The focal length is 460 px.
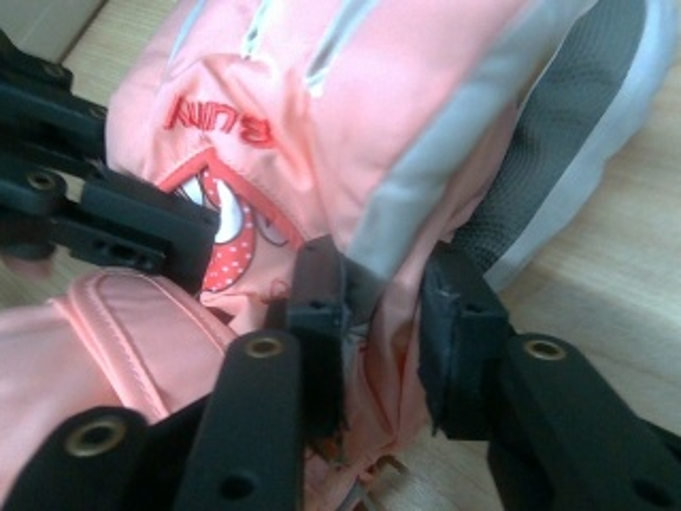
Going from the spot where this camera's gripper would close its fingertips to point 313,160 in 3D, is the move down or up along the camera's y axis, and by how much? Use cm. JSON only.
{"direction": "up", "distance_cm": 2.7}

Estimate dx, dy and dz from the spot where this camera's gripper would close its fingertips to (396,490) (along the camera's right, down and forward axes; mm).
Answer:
(8, 53, 9)

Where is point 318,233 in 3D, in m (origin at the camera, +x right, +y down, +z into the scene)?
(-0.005, -0.005, 0.096)

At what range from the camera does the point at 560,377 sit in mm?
63

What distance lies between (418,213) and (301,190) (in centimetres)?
2.4

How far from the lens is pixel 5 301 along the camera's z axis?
0.644ft

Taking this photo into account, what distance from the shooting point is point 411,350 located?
0.09 meters

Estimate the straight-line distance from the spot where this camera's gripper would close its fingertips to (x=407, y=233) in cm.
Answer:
3.0

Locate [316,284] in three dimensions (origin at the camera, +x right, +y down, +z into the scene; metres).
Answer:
(-0.004, 0.005, 0.080)

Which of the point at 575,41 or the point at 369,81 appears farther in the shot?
the point at 575,41

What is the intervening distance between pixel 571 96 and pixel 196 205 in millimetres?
94

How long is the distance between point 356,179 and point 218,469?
5.3 centimetres

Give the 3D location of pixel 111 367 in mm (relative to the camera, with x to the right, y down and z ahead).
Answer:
(-40, 20, 80)

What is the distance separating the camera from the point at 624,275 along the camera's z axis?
121mm

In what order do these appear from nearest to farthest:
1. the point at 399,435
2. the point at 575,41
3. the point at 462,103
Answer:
the point at 462,103, the point at 399,435, the point at 575,41

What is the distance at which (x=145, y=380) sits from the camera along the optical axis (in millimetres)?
79

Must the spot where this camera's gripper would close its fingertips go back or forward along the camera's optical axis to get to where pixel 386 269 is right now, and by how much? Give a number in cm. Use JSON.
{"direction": "back", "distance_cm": 2.4}

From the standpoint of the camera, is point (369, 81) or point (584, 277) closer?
point (369, 81)

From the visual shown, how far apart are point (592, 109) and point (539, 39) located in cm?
4.9

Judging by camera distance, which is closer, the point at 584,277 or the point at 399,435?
the point at 399,435

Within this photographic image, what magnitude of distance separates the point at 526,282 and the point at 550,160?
0.110 feet

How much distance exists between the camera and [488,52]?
7.2cm

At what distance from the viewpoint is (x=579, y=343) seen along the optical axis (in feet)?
0.39

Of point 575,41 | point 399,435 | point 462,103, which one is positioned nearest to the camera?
point 462,103

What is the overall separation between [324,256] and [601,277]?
0.259 ft

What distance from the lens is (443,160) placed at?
7.8 centimetres

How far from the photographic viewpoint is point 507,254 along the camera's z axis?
0.11 metres
